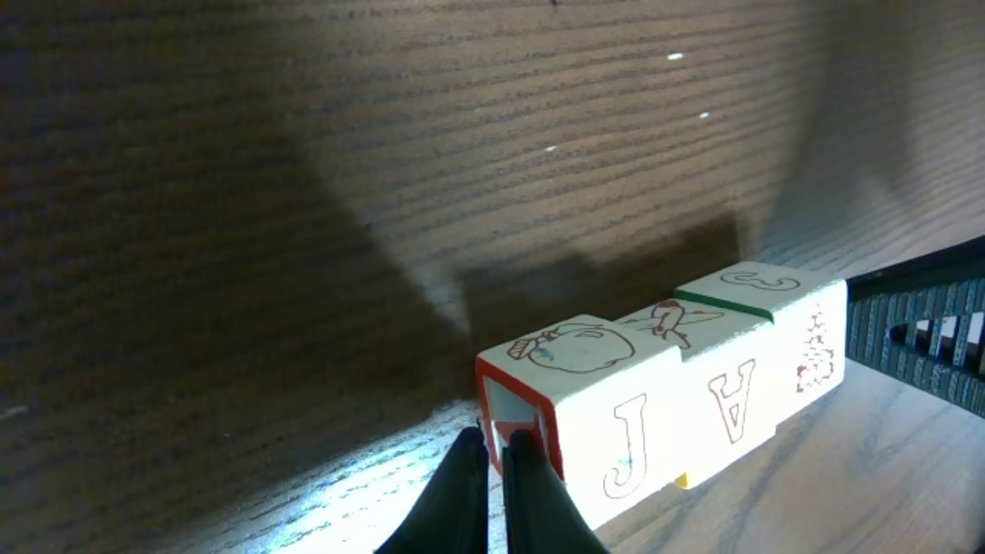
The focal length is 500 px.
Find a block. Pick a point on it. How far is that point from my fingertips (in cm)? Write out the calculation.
Where the fingertips would meet: pixel (490, 454), depth ≈ 9.5 cm
Block: pixel (794, 297), depth ≈ 11.3 cm
Ahead = object depth - fingertip depth = 11.3 - 9.5 = 1.8 cm
Right of the fingertips ≈ 6.9 cm
Down from the fingertips ≈ -2.9 cm
Distance = sqrt(ahead^2 + right^2 + down^2) = sqrt(1.8^2 + 6.9^2 + (-2.9)^2) = 7.7 cm
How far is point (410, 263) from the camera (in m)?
0.097
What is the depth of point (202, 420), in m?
0.083
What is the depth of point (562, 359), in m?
0.096
